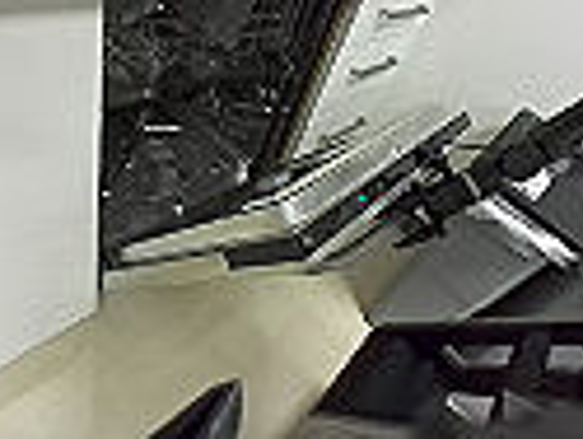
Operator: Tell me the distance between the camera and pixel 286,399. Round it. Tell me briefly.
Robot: 1.2 metres, roughly.
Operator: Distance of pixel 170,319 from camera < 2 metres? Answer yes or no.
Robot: Yes
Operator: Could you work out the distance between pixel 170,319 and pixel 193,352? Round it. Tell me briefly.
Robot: 0.1 metres or so.
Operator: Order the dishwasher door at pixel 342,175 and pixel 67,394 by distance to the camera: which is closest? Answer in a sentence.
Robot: The dishwasher door at pixel 342,175 is in front.
